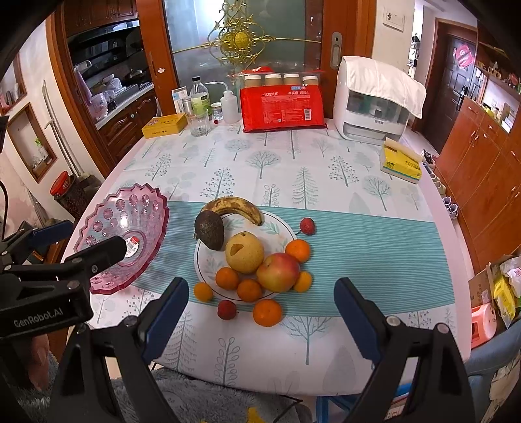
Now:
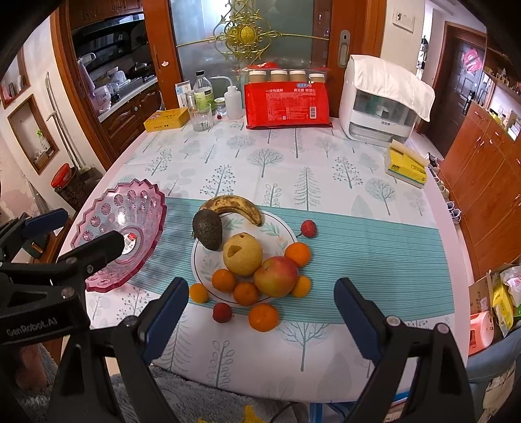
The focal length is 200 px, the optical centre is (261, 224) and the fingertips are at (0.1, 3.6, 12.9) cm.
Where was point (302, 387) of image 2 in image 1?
[307, 381]
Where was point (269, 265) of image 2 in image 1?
[271, 262]
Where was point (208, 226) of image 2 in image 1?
[210, 227]
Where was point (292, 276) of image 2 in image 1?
[293, 271]
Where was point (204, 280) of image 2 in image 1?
[208, 280]
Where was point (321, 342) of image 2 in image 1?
[325, 335]
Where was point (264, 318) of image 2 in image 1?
[267, 314]
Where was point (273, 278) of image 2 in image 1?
[275, 274]
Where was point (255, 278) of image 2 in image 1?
[257, 275]
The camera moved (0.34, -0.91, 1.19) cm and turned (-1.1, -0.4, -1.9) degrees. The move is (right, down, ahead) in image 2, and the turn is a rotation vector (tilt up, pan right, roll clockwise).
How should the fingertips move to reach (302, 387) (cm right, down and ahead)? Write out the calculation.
In image 1: (307, 381)
Lens distortion: too large to triangulate
Depth by eye ≈ 23.1 cm
Right of the camera ≈ 6.5 cm
Down from the camera ≈ 25.9 cm
From the fingertips = (right, down, depth) - fingertips = (6.5, 25.9, 23.1) - (0.1, 3.6, 12.9) = (6.4, 22.3, 10.2) cm
Between the fingers? no
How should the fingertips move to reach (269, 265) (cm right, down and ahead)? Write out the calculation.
In image 1: (271, 262)
Lens distortion: small
Without the rotation = (271, 262) rotated by (1.1, 0.4, 1.9) degrees = (271, 258)
Parallax in y = 258 - 265 = -7 px, too small to triangulate
Depth by eye ≈ 29.9 cm
Right of the camera ≈ 1.3 cm
Down from the camera ≈ 6.3 cm
From the fingertips = (right, down, depth) - fingertips = (1.3, 6.3, 29.9) - (0.1, 3.6, 12.9) = (1.2, 2.7, 17.0) cm
Between the fingers? no
